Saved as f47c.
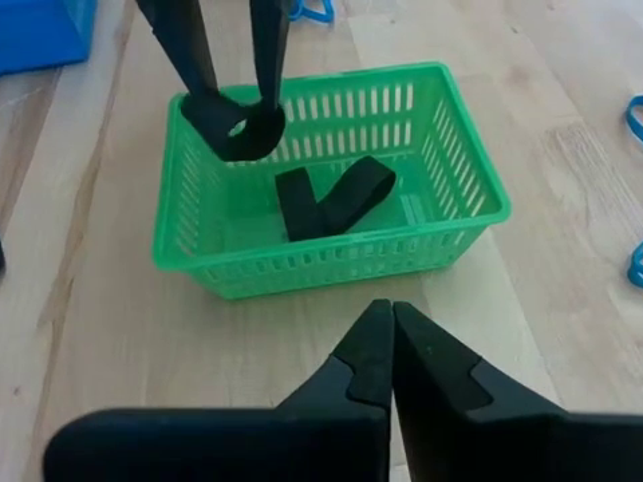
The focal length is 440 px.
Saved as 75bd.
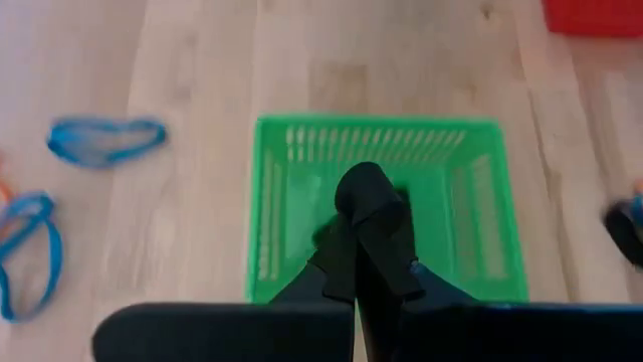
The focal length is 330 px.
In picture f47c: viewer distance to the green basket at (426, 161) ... 25.7 centimetres
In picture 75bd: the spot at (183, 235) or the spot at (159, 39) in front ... The spot at (183, 235)
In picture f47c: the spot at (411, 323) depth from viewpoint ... 8.9 centimetres
